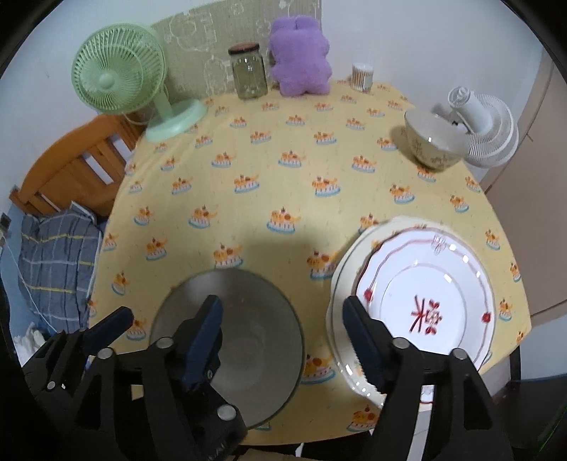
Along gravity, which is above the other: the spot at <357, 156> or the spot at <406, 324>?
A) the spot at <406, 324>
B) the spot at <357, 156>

A)

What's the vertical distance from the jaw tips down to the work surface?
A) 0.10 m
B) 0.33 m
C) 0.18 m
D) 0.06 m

A)

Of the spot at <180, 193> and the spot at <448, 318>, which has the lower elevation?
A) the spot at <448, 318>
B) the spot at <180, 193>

B)

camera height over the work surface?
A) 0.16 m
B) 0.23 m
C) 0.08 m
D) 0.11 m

B)

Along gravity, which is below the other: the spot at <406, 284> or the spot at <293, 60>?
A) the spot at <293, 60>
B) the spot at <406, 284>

B)

